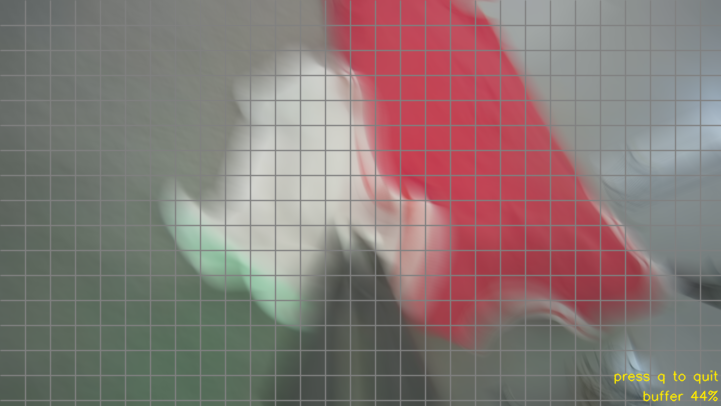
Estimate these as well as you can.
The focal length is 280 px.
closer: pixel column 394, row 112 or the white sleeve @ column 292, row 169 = white sleeve @ column 292, row 169
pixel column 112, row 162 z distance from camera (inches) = 4.0
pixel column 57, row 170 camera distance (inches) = 3.7
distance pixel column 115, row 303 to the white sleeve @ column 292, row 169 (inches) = 3.1
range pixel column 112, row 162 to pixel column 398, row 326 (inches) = 4.6
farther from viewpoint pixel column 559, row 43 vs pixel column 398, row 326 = pixel column 559, row 43
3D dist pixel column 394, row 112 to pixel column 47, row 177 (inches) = 6.3
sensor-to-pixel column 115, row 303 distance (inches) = 3.8
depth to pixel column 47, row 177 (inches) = 3.6
